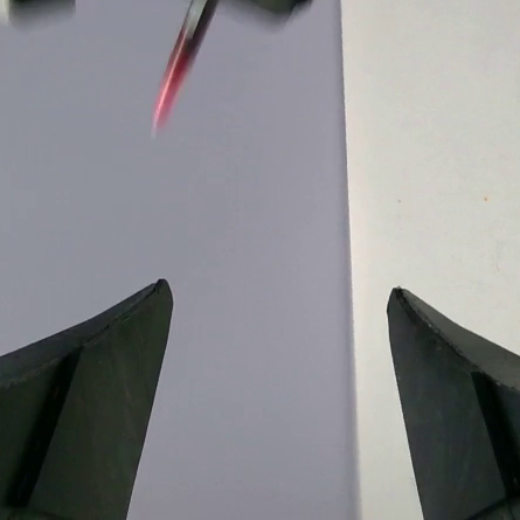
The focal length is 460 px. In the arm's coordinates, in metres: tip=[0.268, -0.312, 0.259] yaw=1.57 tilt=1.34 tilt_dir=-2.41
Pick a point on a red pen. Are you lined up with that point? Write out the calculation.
Red pen: pixel (202, 6)
Spot straight below the gripper: right of the image
Gap right in the image ≈ -0.046 m
Gap up in the image ≈ 0.108 m
Image right, in the arm's axes = (cos(yaw), sin(yaw)) = (cos(1.57), sin(1.57)) = (0.001, 1.000)
Image up, in the arm's axes = (-sin(yaw), cos(yaw)) = (-1.000, 0.001)
Move = gap right * image right + gap up * image up = -0.046 * (0.001, 1.000) + 0.108 * (-1.000, 0.001) = (-0.108, -0.046) m
Target = tip + move = (0.268, -0.312) + (-0.108, -0.046) = (0.160, -0.358) m
Distance to move = sqrt((-0.108)^2 + (-0.046)^2) = 0.117 m
Lined up (within 0.02 m)? 0.117 >= 0.02, so no
